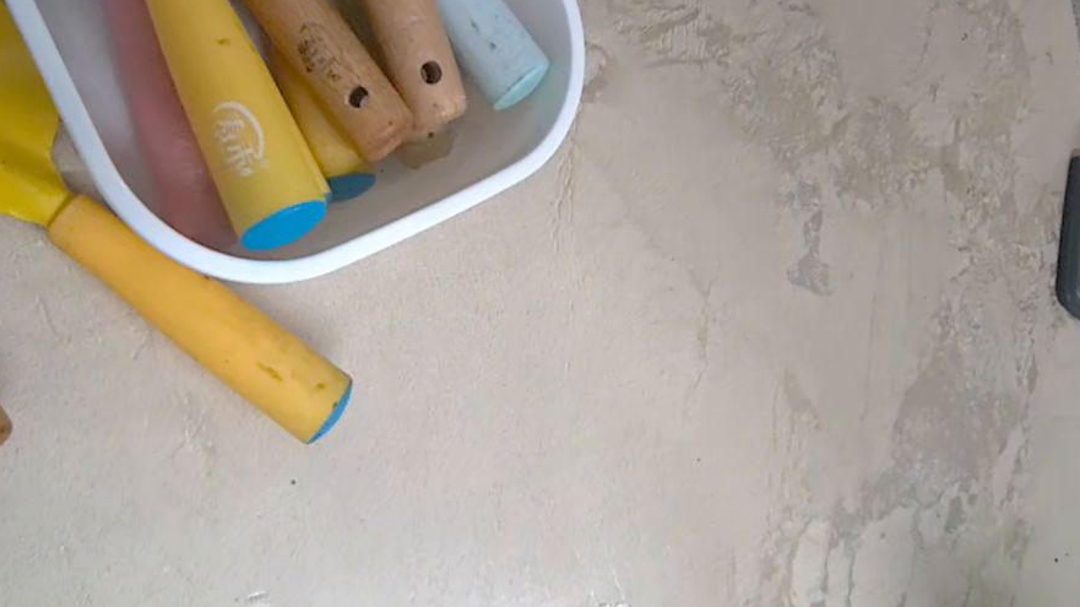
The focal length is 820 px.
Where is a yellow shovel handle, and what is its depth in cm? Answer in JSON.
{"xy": [204, 316], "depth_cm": 25.6}
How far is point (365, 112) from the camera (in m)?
0.249
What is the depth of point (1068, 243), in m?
0.549
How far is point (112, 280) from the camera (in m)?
0.253
